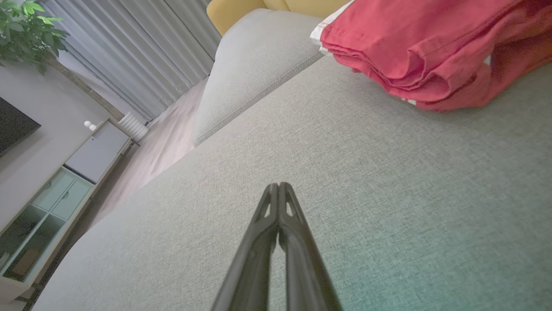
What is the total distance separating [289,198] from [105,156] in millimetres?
2947

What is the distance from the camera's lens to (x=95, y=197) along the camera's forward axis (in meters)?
2.465

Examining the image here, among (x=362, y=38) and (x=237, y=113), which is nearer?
(x=362, y=38)

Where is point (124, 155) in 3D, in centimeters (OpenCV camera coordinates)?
(-216.6, -24.5, 299.0)

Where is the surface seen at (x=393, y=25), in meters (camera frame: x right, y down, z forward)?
(0.096, -0.121, 0.170)

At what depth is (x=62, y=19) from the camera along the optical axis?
267.6 centimetres

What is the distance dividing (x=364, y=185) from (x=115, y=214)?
52.2cm

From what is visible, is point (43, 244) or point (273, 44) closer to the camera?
point (273, 44)

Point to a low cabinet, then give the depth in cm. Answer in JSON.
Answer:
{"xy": [64, 185], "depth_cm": 183.9}

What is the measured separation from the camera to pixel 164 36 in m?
3.030

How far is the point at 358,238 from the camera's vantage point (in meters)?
0.146

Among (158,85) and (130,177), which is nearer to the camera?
(130,177)

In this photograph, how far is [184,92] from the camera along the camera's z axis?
355.2 centimetres

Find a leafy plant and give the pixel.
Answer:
(25, 26)

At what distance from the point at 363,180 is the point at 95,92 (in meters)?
3.859

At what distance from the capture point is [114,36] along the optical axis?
2.924 meters

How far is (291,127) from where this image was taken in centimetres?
26.5

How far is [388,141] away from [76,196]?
2.577m

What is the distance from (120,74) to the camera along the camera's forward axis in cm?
323.6
